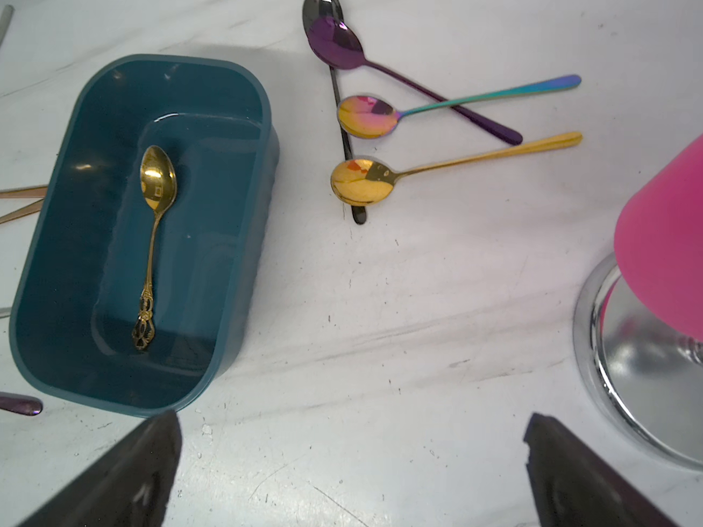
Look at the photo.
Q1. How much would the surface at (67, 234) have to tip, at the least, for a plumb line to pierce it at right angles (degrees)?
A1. 79

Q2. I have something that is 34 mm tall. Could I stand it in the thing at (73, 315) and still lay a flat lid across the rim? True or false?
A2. True

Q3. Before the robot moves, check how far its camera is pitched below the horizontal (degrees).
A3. 81

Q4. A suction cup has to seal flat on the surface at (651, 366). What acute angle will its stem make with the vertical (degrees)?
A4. 3

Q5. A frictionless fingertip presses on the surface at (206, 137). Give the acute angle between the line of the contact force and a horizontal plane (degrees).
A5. 88

